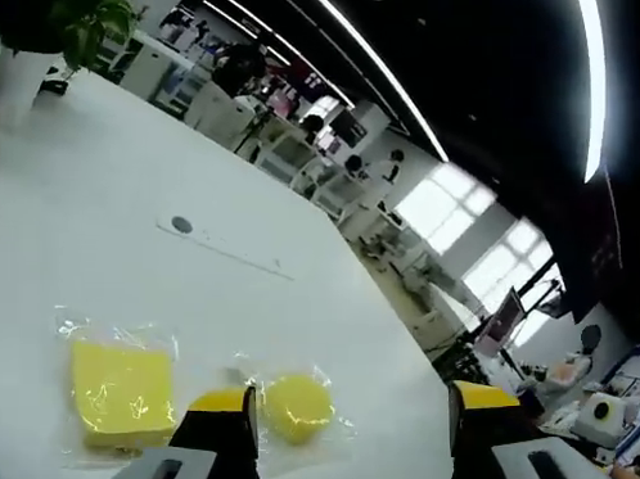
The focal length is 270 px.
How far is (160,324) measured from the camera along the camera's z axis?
0.250 m

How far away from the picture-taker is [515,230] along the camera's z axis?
4152mm

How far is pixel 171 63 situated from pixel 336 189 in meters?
2.415

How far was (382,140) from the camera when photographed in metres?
6.891

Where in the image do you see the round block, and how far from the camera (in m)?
(298,407), 0.245 m

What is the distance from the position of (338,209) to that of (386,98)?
3.873 metres

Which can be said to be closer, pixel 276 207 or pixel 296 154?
pixel 276 207

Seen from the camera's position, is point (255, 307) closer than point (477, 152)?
Yes

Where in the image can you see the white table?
(53, 263)

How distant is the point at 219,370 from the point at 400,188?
6.277 m

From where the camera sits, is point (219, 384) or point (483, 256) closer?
point (219, 384)

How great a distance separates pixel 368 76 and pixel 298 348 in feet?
19.781

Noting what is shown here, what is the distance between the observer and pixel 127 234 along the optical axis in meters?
0.306

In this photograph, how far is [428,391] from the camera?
0.545 m

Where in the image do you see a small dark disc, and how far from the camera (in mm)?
(181, 224), 417 mm

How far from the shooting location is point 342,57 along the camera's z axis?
4.923 metres

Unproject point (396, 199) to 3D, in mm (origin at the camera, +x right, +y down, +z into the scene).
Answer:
(1727, -929, 6026)

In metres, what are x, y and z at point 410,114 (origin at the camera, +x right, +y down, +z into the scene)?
(1.960, -2.873, 5.494)

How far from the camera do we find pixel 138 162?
0.441m

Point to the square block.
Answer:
[120, 392]

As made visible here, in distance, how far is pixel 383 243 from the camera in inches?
185.81
